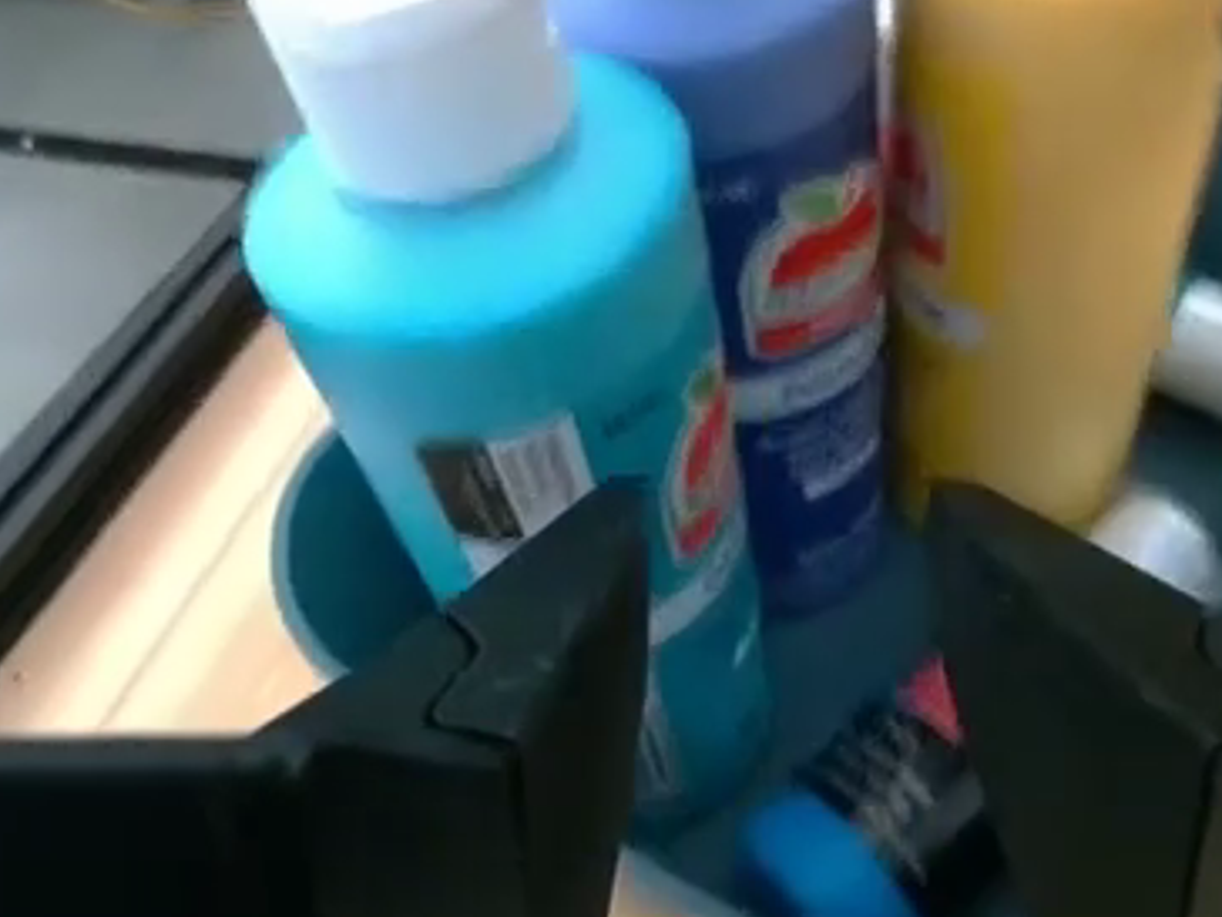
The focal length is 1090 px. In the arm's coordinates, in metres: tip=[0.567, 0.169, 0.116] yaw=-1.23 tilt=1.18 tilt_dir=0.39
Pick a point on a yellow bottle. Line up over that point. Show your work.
Yellow bottle: pixel (1059, 172)
Where the gripper would land: (831, 855)
Offset right in the picture: about 0.041 m
Offset up in the picture: about 0.063 m
Picture right, in the arm's axes = (cos(yaw), sin(yaw)) = (cos(-1.23), sin(-1.23)) = (0.334, -0.942)
Picture up, in the arm's axes = (-sin(yaw), cos(yaw)) = (0.942, 0.334)
Move = offset right * picture right + offset up * picture up = 0.041 * (0.334, -0.942) + 0.063 * (0.942, 0.334) = (0.073, -0.018) m
New position = tip + move = (0.567, 0.169) + (0.073, -0.018) = (0.640, 0.151) m
Length of the move = sqrt(0.073^2 + (-0.018)^2) = 0.075 m
Lined up to begin with (within 0.02 m)? 0.075 >= 0.02, so no
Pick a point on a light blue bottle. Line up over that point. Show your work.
Light blue bottle: pixel (505, 287)
Where the gripper would land: (831, 855)
Offset right in the picture: about -0.025 m
Offset up in the picture: about 0.013 m
Picture right, in the arm's axes = (cos(yaw), sin(yaw)) = (cos(-1.23), sin(-1.23)) = (0.334, -0.942)
Picture up, in the arm's axes = (-sin(yaw), cos(yaw)) = (0.942, 0.334)
Move = offset right * picture right + offset up * picture up = -0.025 * (0.334, -0.942) + 0.013 * (0.942, 0.334) = (0.004, 0.028) m
New position = tip + move = (0.567, 0.169) + (0.004, 0.028) = (0.571, 0.197) m
Length of the move = sqrt(0.004^2 + 0.028^2) = 0.028 m
Lined up to begin with (within 0.02 m)? 0.028 >= 0.02, so no
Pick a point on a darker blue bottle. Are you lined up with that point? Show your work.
Darker blue bottle: pixel (773, 206)
Where the gripper would land: (831, 855)
Offset right in the picture: about 0.001 m
Offset up in the picture: about 0.057 m
Picture right, in the arm's axes = (cos(yaw), sin(yaw)) = (cos(-1.23), sin(-1.23)) = (0.334, -0.942)
Picture up, in the arm's axes = (-sin(yaw), cos(yaw)) = (0.942, 0.334)
Move = offset right * picture right + offset up * picture up = 0.001 * (0.334, -0.942) + 0.057 * (0.942, 0.334) = (0.054, 0.018) m
New position = tip + move = (0.567, 0.169) + (0.054, 0.018) = (0.621, 0.187) m
Length of the move = sqrt(0.054^2 + 0.018^2) = 0.057 m
Lined up (within 0.02 m)? 0.057 >= 0.02, so no
